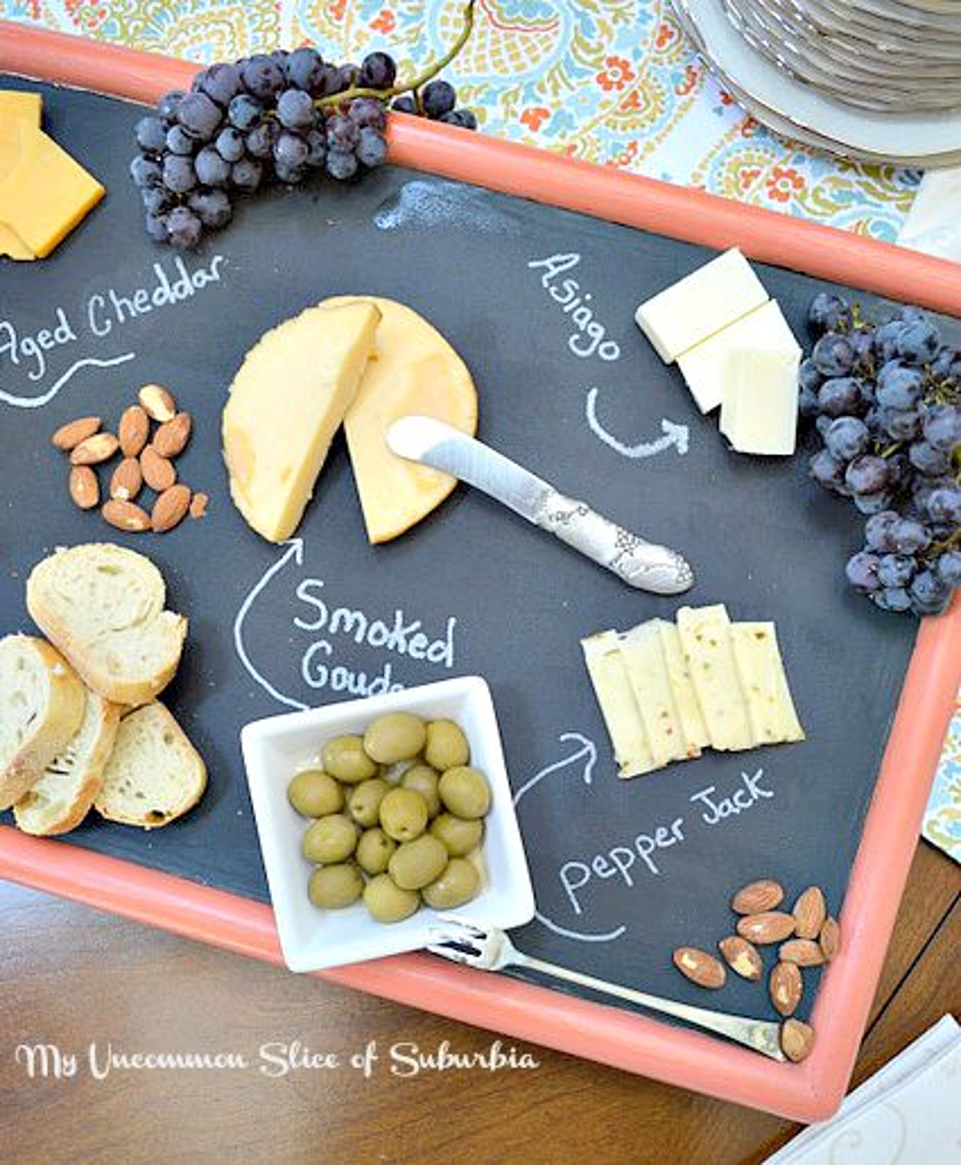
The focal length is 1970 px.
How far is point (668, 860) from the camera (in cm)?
87.7
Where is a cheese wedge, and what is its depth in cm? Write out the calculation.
Position in the image: (394, 397)
Edges: (390, 539), (412, 311)
Apparent size = √((412 − 390)² + (539 − 311)²) = 229 px
True size ≈ 10.4 cm
Distance = focal length × true size ÷ apparent size = 1970 × 10.4 ÷ 229 = 89.5 cm
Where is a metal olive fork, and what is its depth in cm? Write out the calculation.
Position in the image: (509, 955)
Edges: (437, 933), (781, 1050)
Apparent size = √((781 − 437)² + (1050 − 933)²) = 363 px
True size ≈ 15.6 cm
Distance = focal length × true size ÷ apparent size = 1970 × 15.6 ÷ 363 = 84.7 cm
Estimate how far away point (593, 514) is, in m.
0.884
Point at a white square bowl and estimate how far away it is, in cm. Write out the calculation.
Position in the image: (290, 826)
Edges: (270, 890), (503, 752)
Apparent size = √((503 − 270)² + (890 − 752)²) = 271 px
True size ≈ 11.7 cm
Distance = focal length × true size ÷ apparent size = 1970 × 11.7 ÷ 271 = 85.1 cm
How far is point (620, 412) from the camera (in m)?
0.904
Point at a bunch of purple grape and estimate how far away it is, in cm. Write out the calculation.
Position in the image: (267, 134)
Edges: (132, 175), (448, 84)
Apparent size = √((448 − 132)² + (175 − 84)²) = 329 px
True size ≈ 14.8 cm
Distance = focal length × true size ÷ apparent size = 1970 × 14.8 ÷ 329 = 88.6 cm
